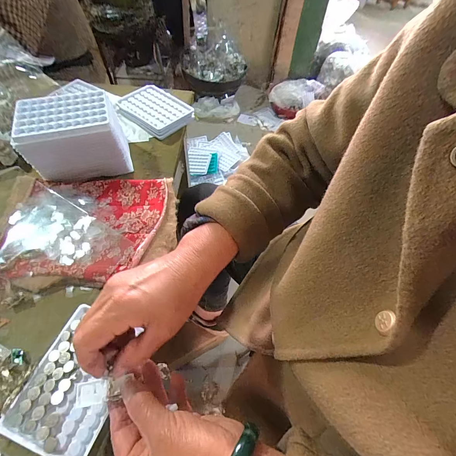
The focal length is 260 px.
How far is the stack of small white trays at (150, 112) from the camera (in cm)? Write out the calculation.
Edge pixels: (129, 93), (180, 129)
Real size ≈ 12.4 cm
Apparent size = √((180 − 129)² + (129 − 93)²) = 62 px
Distance from the camera = focal length × real size ÷ apparent size = 260 × 12.4 ÷ 62 = 52.0 cm
